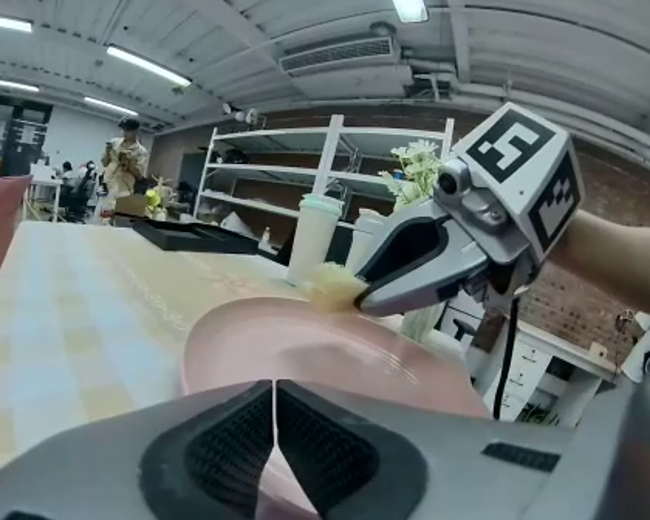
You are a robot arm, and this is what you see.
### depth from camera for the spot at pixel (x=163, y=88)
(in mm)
3213 mm.

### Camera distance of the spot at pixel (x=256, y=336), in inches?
8.6 in.

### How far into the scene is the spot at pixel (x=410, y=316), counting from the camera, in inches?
15.1 in.

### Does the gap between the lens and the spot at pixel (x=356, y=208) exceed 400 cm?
No.

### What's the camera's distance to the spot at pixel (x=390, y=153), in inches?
91.4 in.

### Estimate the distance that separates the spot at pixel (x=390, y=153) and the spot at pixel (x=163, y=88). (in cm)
436.7 cm.

